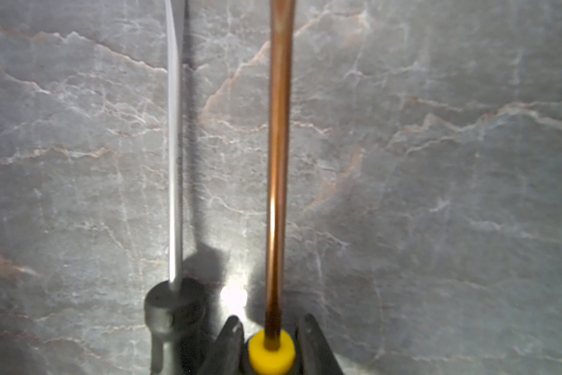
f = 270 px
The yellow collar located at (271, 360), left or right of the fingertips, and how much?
right 1 millimeter
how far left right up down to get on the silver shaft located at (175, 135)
left 33 millimeters, up 59 millimeters
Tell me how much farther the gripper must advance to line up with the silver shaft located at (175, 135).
30 millimeters
